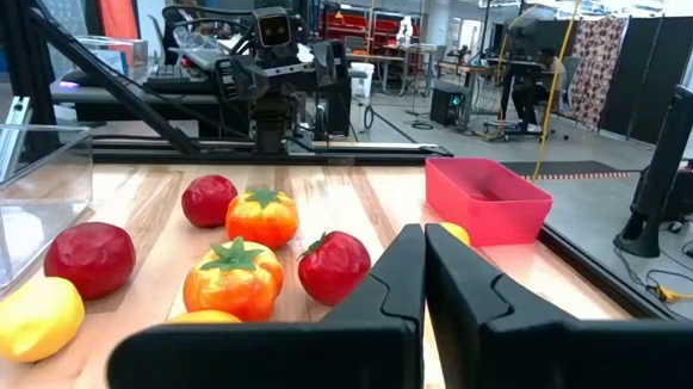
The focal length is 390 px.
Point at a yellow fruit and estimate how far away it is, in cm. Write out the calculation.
Pixel: (43, 309)
Edge pixels: (42, 278), (42, 358)
Size in the image = 358 - 278 = 80 px
True size ≈ 6.1 cm
Depth = focal length × true size / size in the image = 390 × 6.1 / 80 = 29.7 cm
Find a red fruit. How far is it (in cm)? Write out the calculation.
Pixel: (91, 252)
Edge pixels: (57, 236), (128, 279)
Size in the image = √((128 - 57)² + (279 - 236)²) = 83 px
True size ≈ 7.0 cm
Depth = focal length × true size / size in the image = 390 × 7.0 / 83 = 32.9 cm
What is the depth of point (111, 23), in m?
2.385
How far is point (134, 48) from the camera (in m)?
1.017
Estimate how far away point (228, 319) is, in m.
0.280
